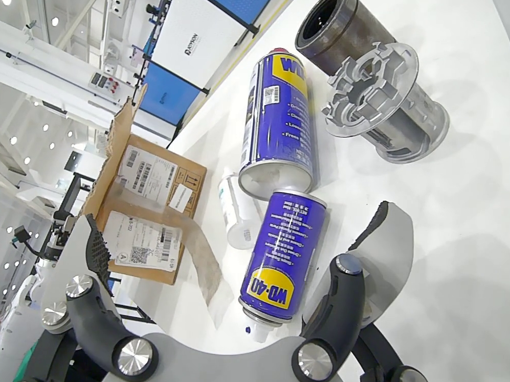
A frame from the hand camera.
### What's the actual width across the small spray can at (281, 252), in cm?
around 4.4 cm

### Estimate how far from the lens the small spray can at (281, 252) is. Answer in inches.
around 7.1 in

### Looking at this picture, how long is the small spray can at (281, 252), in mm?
around 125 mm

